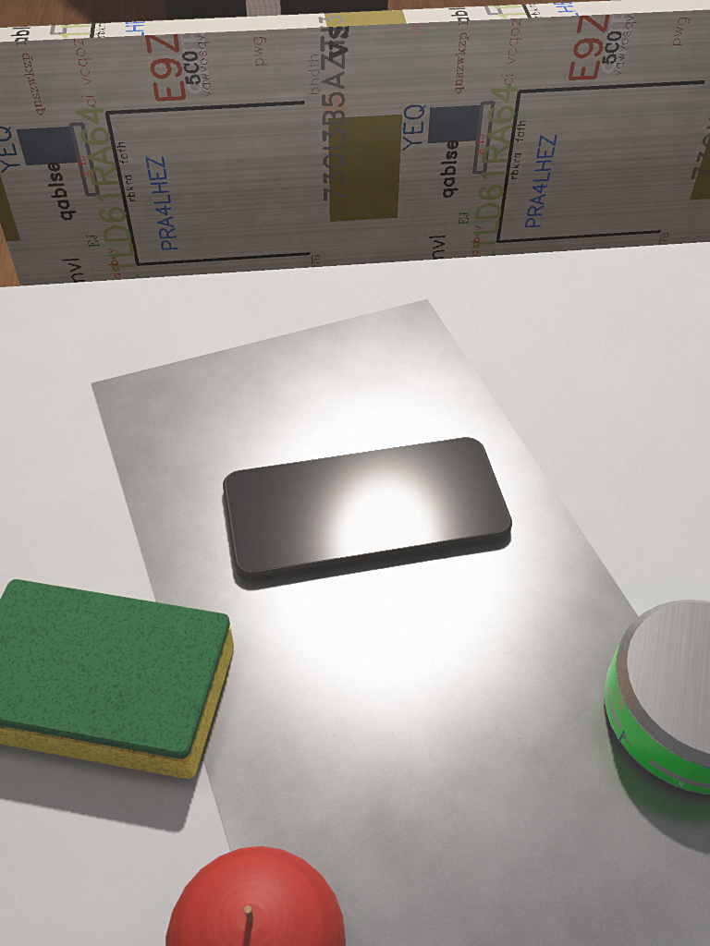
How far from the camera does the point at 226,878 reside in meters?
0.355

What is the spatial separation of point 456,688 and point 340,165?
1.426 feet

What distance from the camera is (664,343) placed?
62.9 cm

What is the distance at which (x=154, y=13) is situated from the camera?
2.386m

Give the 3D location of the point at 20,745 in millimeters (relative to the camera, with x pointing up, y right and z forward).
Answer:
(-124, -152, 443)

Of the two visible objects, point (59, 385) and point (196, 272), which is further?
point (196, 272)

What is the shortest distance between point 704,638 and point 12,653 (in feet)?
1.043

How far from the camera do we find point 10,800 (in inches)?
17.06

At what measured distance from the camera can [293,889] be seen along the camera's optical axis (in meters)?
0.353

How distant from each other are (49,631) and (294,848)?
15.0cm

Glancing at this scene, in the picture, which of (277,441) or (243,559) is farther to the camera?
(277,441)

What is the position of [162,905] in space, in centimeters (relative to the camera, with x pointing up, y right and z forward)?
(-18.0, -8.0, 40.5)

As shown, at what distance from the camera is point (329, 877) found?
1.352ft

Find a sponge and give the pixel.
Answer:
(109, 676)

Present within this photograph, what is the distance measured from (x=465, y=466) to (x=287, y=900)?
269 millimetres

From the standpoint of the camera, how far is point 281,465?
0.549 meters

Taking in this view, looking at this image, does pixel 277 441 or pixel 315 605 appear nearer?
pixel 315 605

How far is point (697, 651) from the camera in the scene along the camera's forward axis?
44.3cm
